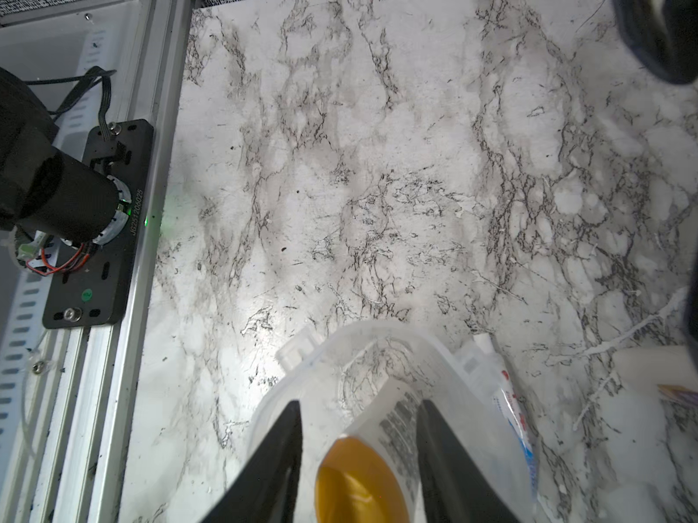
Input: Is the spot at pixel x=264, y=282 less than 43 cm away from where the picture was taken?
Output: yes
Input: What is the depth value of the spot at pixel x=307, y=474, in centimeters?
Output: I'd estimate 21.3 cm.
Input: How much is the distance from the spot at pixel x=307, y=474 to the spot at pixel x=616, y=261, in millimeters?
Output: Roughly 273 mm.
